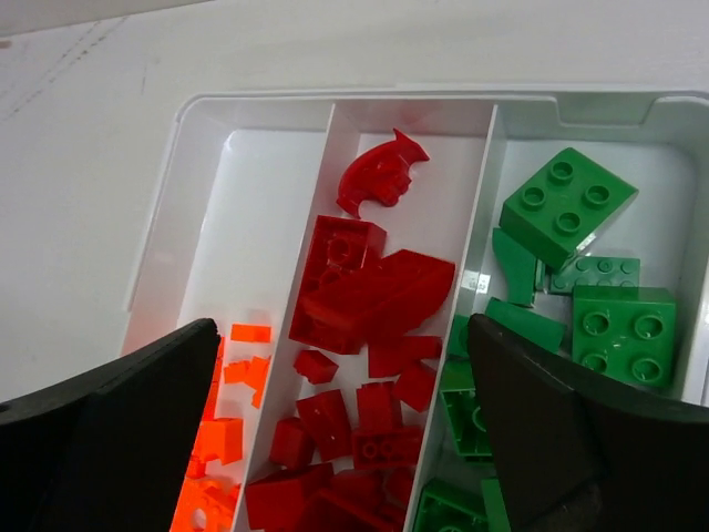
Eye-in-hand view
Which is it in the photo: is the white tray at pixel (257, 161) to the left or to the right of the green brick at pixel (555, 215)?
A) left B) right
A) left
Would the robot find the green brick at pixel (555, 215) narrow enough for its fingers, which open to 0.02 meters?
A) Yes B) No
B) No
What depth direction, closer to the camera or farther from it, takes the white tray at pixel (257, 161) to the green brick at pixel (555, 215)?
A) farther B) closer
B) closer
